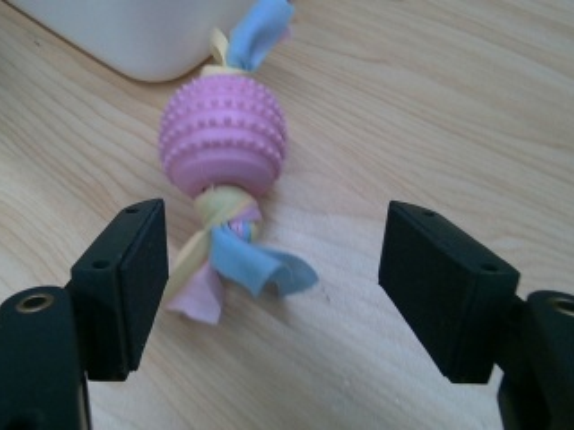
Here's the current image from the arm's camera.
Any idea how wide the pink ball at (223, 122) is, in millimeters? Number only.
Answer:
52
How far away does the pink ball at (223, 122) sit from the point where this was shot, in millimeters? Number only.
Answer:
147
